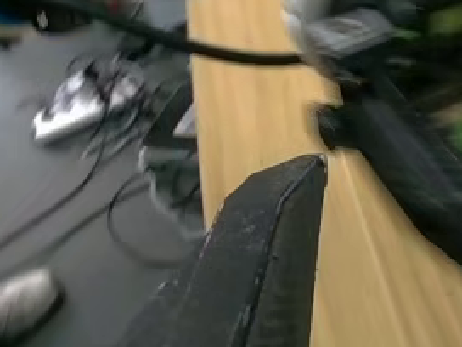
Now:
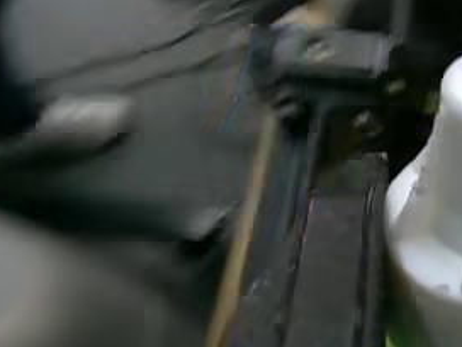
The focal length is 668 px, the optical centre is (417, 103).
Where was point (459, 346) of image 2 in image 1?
moved
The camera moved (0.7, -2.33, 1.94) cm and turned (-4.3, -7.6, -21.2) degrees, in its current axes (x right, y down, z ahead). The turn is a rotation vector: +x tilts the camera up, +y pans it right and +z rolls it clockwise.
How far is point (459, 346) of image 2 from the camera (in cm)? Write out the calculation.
In image 1: it moved, so can't triangulate
Estimated depth ≈ 8.1 cm
